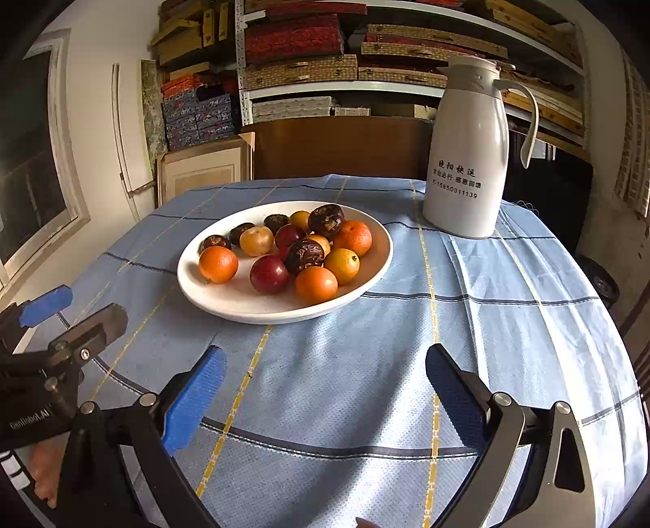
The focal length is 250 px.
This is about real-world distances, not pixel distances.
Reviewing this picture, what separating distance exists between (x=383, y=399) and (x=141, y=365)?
23.0 centimetres

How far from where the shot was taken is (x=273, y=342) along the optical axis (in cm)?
21.6

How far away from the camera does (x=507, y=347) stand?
19.0 cm

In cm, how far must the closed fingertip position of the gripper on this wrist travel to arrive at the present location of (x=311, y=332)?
9.5

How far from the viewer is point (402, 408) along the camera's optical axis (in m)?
0.159

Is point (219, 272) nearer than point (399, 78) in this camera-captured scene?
Yes

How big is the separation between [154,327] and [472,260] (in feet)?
1.349

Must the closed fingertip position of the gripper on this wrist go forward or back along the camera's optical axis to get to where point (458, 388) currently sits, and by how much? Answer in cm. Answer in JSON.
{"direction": "back", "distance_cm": 5.3}

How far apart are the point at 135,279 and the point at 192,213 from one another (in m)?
0.230

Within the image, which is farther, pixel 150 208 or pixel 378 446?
pixel 150 208

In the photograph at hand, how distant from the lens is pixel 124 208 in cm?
102.3

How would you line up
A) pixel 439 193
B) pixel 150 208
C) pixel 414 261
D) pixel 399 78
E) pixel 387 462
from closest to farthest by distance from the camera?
1. pixel 387 462
2. pixel 414 261
3. pixel 439 193
4. pixel 399 78
5. pixel 150 208

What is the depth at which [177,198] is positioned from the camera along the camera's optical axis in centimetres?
57.3

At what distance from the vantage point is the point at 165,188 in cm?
117.2

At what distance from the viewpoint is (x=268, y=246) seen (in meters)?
0.306

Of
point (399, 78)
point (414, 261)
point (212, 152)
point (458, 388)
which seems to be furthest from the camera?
point (212, 152)

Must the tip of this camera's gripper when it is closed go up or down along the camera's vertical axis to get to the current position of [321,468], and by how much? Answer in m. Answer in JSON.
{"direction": "down", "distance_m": 0.090}

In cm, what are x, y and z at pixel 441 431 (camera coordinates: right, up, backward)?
(8.3, -11.2, -14.2)

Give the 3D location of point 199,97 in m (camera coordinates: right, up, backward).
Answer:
(-0.734, 1.034, -1.026)

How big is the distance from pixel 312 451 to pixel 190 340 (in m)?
0.158

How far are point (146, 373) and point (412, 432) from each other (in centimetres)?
23.9

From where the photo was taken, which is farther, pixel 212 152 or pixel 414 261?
pixel 212 152

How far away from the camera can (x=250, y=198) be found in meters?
0.511

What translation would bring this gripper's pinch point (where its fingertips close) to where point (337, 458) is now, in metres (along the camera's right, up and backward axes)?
(0.006, -0.085, -0.006)

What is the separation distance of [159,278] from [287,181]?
40.3 cm

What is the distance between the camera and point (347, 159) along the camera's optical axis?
1060 millimetres

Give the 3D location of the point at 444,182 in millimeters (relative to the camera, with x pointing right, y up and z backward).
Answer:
(180, 146, -336)
